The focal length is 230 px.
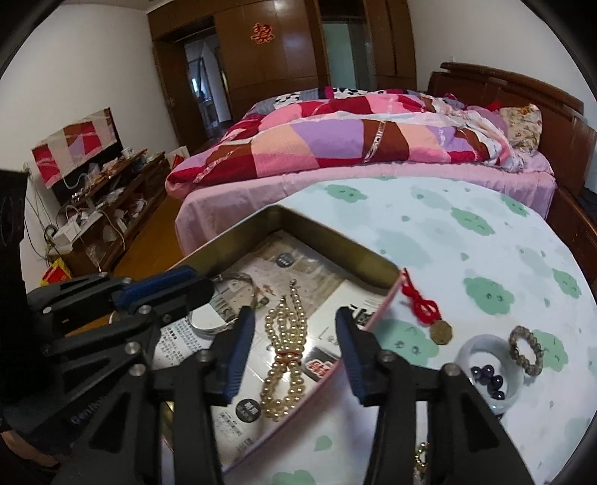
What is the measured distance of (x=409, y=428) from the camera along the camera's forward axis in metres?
0.043

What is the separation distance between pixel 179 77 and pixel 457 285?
4047 millimetres

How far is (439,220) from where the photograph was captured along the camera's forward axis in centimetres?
24.8

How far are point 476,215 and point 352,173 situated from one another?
509 millimetres

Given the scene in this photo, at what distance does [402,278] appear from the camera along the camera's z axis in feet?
0.500

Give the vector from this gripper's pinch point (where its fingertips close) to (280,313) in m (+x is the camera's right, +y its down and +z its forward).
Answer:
(-0.010, 0.014, 0.062)

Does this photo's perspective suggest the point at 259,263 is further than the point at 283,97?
No

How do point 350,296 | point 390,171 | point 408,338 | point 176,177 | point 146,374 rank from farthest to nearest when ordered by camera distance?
point 176,177 > point 390,171 > point 350,296 > point 408,338 > point 146,374

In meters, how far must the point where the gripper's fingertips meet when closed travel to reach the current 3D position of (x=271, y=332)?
0.059

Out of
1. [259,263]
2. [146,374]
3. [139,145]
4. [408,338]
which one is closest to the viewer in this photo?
[146,374]

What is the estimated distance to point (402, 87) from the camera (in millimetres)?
2250

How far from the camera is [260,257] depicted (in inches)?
9.43

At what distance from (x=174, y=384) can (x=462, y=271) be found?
25.6cm

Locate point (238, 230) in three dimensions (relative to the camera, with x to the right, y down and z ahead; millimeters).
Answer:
(-51, -23, 214)

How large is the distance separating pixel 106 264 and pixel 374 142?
165.6cm

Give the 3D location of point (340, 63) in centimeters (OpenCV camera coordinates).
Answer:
(79.6, -307.0, 266.2)

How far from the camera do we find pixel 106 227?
1.207 meters

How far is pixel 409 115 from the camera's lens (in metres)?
0.801

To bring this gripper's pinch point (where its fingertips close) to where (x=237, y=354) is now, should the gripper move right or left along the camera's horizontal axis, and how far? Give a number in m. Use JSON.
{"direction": "left", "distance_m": 0.023}

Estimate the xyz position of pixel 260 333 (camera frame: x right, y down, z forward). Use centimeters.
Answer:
(-2.5, 6.5, 17.9)

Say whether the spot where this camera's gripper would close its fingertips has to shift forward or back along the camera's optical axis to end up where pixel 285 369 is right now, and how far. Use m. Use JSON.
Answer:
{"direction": "forward", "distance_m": 0.022}

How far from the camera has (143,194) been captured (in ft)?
5.506

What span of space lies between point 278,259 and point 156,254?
1.357m

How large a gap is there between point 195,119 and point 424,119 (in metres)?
3.584

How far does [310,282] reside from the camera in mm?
211

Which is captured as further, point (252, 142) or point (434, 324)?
point (252, 142)

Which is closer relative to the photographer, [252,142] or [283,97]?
[252,142]
